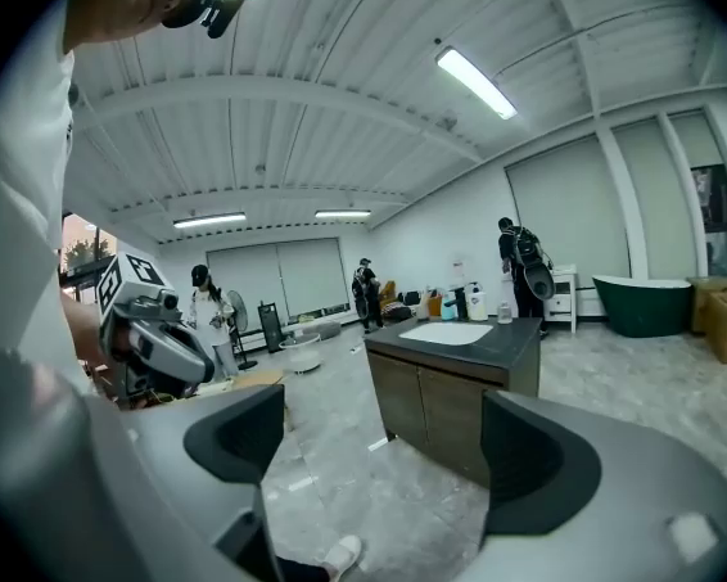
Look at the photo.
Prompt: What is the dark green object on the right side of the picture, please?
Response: A bathtub

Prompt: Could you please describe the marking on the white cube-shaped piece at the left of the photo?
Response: It has black-and-white square marker patterns on it.

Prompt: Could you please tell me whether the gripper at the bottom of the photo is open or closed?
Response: The gripper is open.

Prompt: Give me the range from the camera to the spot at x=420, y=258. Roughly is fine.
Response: about 4.4 meters

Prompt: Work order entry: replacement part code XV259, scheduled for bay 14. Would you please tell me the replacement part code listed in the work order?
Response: The replacement part code is XV259.

